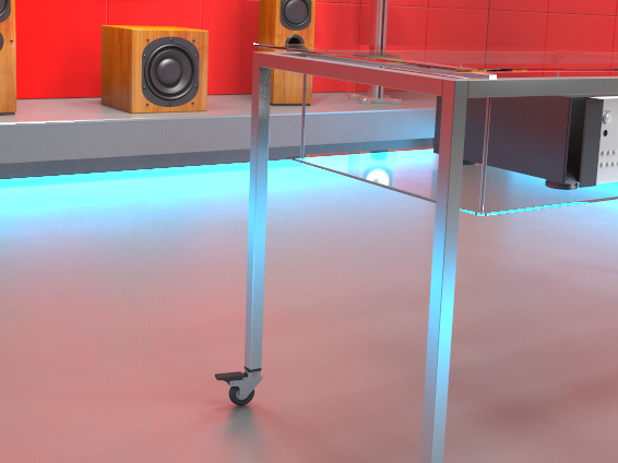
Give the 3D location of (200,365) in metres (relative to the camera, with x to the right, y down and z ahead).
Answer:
(-0.23, 0.28, 2.09)

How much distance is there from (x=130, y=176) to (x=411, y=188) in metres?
2.71

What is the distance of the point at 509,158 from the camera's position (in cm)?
166

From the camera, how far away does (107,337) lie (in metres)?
2.23

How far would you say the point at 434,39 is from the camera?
577cm

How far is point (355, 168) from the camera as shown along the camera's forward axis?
1720mm

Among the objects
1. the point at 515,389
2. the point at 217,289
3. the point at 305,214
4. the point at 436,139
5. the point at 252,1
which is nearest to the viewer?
the point at 436,139

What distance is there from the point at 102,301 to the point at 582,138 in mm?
1370

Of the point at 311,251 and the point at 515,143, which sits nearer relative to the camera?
the point at 515,143

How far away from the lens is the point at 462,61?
147 cm

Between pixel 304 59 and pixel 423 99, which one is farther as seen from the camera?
pixel 423 99

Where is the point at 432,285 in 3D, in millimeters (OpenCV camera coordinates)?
(177, 77, 1385)

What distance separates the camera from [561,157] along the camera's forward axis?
156cm

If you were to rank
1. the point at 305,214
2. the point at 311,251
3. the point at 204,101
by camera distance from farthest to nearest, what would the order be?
the point at 204,101, the point at 305,214, the point at 311,251

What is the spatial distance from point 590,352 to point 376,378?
543 millimetres

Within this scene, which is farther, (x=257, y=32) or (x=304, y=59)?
(x=257, y=32)

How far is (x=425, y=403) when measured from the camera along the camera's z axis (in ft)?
4.69

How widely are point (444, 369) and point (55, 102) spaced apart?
11.3ft

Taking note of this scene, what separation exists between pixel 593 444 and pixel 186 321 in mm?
1013

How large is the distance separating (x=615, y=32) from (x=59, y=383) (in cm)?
410

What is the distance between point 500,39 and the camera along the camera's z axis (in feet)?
19.4

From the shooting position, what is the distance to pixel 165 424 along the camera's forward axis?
180 cm

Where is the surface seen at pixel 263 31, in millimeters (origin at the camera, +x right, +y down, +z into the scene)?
(-223, -984, 4717)
